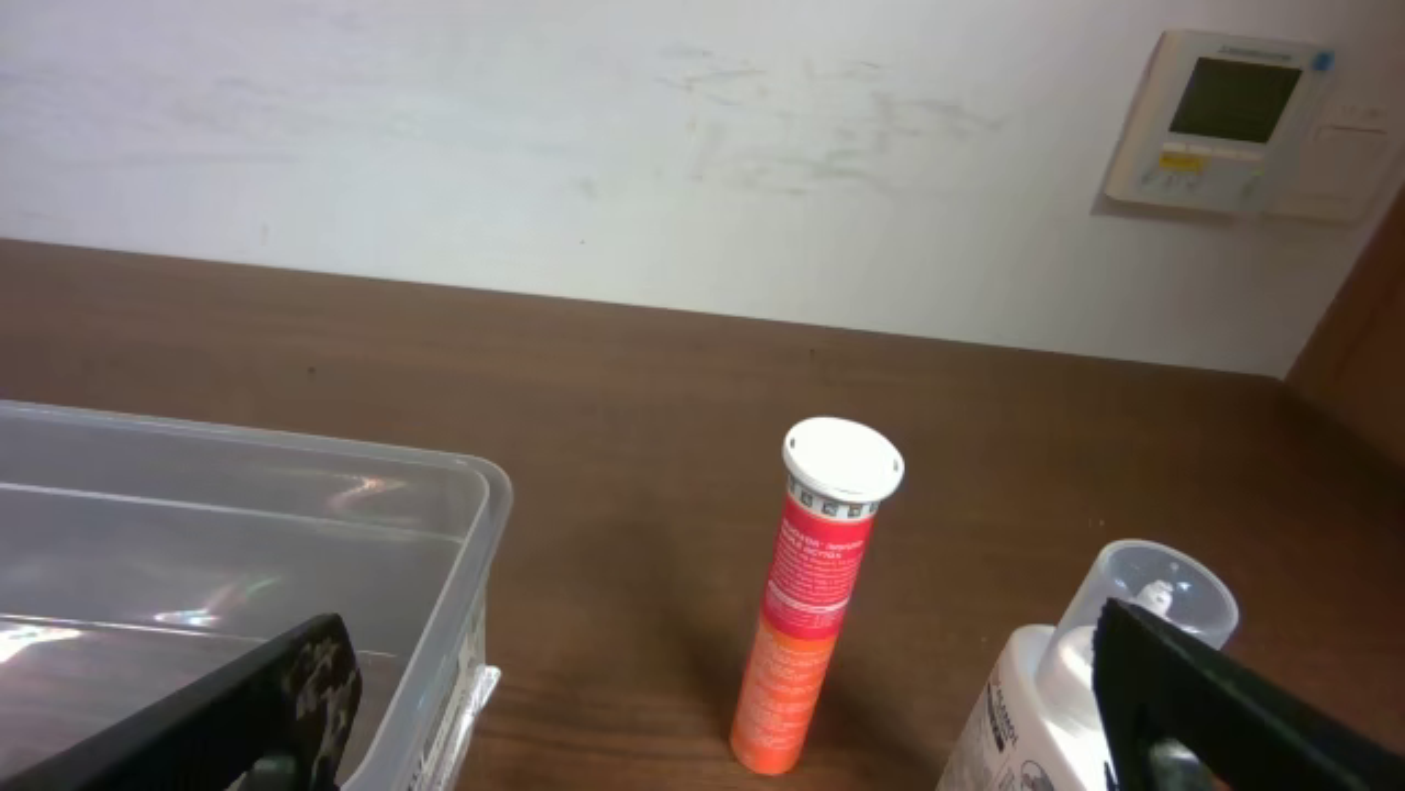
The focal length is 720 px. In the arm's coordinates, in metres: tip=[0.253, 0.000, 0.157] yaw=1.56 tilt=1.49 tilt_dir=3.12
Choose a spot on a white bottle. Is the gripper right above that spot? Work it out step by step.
White bottle: at (1032, 745)
Going straight down, the gripper lands: below the picture
Gap right in the picture ≈ 0.099 m
Gap up in the picture ≈ 0.052 m
Picture right, in the arm's axes = (cos(yaw), sin(yaw)) = (cos(1.56), sin(1.56)) = (0.011, 1.000)
Picture up, in the arm's axes = (-sin(yaw), cos(yaw)) = (-1.000, 0.011)
Move = gap right × picture right + gap up × picture up = 0.099 × (0.011, 1.000) + 0.052 × (-1.000, 0.011) = (-0.051, 0.100) m
Goal = tip + move = (0.253, 0.000) + (-0.051, 0.100) = (0.202, 0.100) m
Length of the move = √((-0.051)² + 0.100²) = 0.112 m
Lined up (within 0.02 m)? 0.112 ≥ 0.02, so no
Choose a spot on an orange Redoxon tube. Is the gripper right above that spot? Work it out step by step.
Orange Redoxon tube: at (841, 458)
Going straight down, the gripper lands: below the picture
Gap right in the picture ≈ 0.046 m
Gap up in the picture ≈ 0.104 m
Picture right, in the arm's axes = (cos(yaw), sin(yaw)) = (cos(1.56), sin(1.56)) = (0.011, 1.000)
Picture up, in the arm's axes = (-sin(yaw), cos(yaw)) = (-1.000, 0.011)
Move = gap right × picture right + gap up × picture up = 0.046 × (0.011, 1.000) + 0.104 × (-1.000, 0.011) = (-0.103, 0.047) m
Goal = tip + move = (0.253, 0.000) + (-0.103, 0.047) = (0.150, 0.047) m
Length of the move = √((-0.103)² + 0.047²) = 0.113 m
Lined up (within 0.02 m)? 0.113 ≥ 0.02, so no
